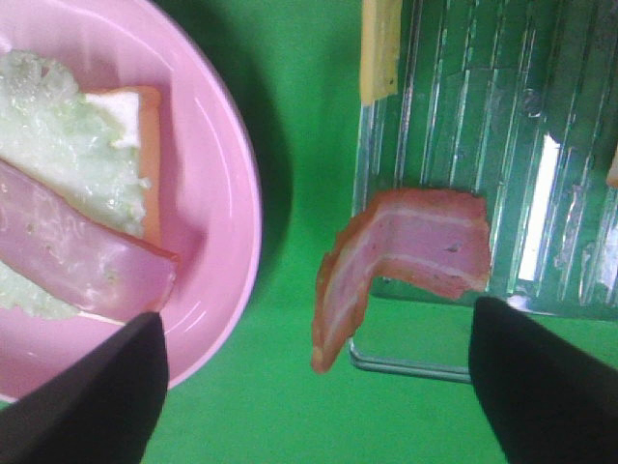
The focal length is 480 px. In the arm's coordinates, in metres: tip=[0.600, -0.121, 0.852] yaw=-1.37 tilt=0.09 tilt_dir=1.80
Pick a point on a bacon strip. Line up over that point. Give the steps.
Bacon strip: at (99, 270)
Going straight down, the gripper lands at: (314, 293)
Offset right in the image ~ -0.096 m
Offset up in the image ~ -0.027 m (measured in the arm's xy plane; from this camera angle, the point appears above the landing spot)
Image right, in the arm's axes = (cos(yaw), sin(yaw)) = (cos(-1.37), sin(-1.37)) = (0.199, -0.980)
Image up, in the arm's axes = (-sin(yaw), cos(yaw)) = (0.980, 0.199)
Move = offset right * image right + offset up * image up = -0.096 * (0.199, -0.980) + (-0.027) * (0.980, 0.199) = (-0.046, 0.089) m
Goal = tip + move = (0.600, -0.121) + (-0.046, 0.089) = (0.554, -0.032) m
Distance to move = sqrt((-0.046)**2 + 0.089**2) = 0.100 m
Lined up to begin with (within 0.02 m)? 0.100 >= 0.02, so no
